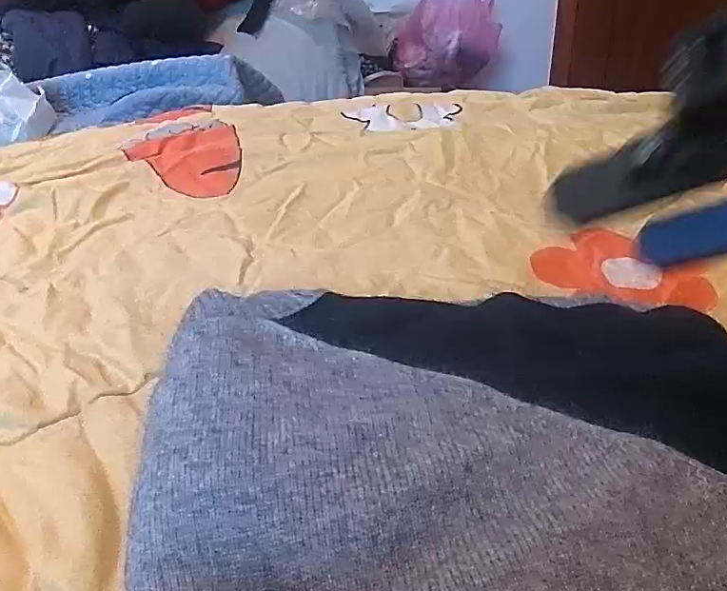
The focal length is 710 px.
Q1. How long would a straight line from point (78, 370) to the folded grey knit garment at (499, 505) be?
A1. Approximately 201mm.

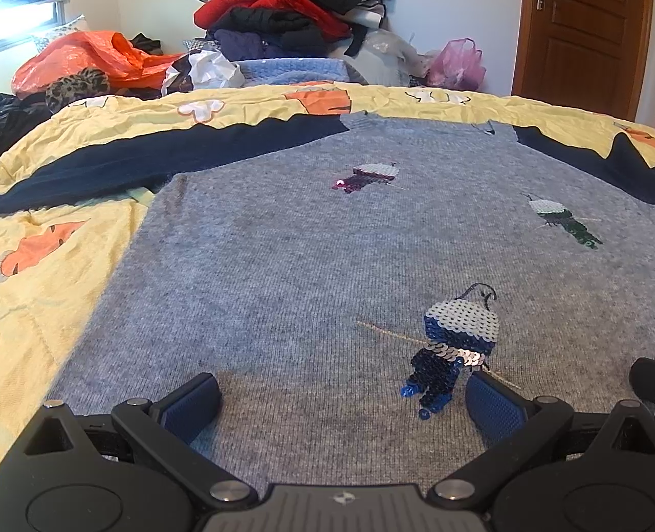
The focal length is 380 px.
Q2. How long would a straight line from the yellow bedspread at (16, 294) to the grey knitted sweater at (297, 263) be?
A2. Approximately 186mm.

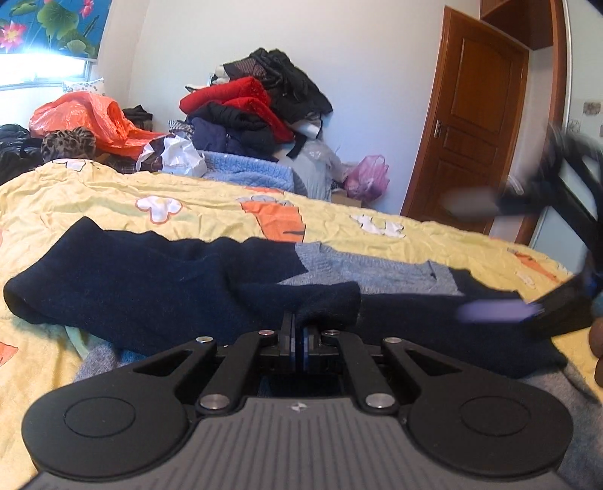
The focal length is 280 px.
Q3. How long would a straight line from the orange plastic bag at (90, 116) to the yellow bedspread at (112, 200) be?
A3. Approximately 520mm.

